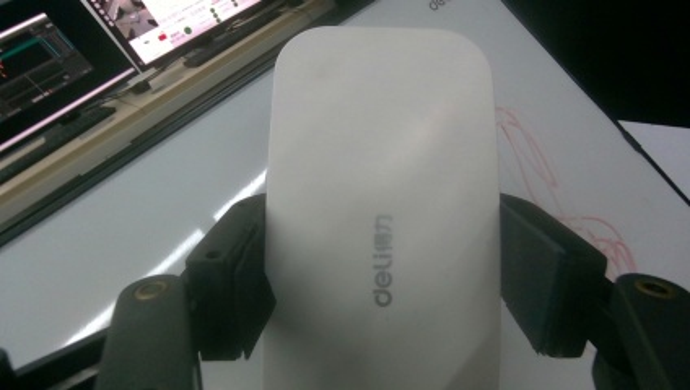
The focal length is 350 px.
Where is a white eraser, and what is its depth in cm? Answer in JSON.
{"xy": [381, 207], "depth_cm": 8.9}
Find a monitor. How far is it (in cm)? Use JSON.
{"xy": [64, 62], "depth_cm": 132.5}
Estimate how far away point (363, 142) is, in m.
0.09
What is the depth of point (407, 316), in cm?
8.4
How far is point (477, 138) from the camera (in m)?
0.09
